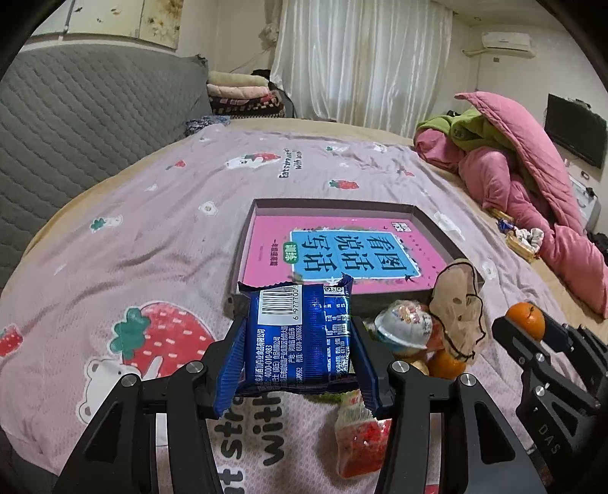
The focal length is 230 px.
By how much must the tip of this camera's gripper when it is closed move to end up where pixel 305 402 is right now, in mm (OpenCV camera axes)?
(4, 80, 34)

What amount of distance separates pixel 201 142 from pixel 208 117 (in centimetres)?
79.9

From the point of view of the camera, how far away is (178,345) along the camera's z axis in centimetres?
18.5

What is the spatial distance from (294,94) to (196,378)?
2.823 m

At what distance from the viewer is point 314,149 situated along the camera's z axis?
2.387 ft

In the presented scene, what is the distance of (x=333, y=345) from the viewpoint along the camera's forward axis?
0.330ft

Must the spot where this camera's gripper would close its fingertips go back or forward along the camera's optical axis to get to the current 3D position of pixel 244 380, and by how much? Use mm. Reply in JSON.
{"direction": "back", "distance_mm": 37}

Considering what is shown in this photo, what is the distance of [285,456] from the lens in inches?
4.96

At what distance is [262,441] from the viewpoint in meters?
0.135

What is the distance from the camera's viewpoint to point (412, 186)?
572mm

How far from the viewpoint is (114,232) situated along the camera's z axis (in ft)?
1.015

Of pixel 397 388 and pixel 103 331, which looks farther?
pixel 103 331

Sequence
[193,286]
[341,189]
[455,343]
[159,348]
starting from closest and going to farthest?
[455,343] → [159,348] → [193,286] → [341,189]

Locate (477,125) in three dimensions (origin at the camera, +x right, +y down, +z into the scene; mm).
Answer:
(698, -533, 606)

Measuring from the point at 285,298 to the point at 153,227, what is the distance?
0.326 metres

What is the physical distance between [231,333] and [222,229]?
278 mm

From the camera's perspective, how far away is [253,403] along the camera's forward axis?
16.0cm

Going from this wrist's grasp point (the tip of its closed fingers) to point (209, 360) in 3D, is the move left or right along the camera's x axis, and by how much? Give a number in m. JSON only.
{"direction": "left", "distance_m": 0.033}

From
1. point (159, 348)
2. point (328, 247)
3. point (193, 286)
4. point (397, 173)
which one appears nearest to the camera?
point (159, 348)

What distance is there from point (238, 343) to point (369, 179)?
58.6cm

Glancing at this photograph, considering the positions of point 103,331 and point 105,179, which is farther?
point 105,179

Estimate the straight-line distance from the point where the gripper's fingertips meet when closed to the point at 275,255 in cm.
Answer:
18.1

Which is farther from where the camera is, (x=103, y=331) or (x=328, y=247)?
(x=328, y=247)

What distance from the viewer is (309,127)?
3.763 ft

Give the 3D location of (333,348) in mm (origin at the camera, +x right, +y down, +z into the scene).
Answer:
(15, 39, 100)

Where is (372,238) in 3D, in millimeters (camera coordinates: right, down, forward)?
(113, -35, 354)

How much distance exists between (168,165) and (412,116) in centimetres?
300.4
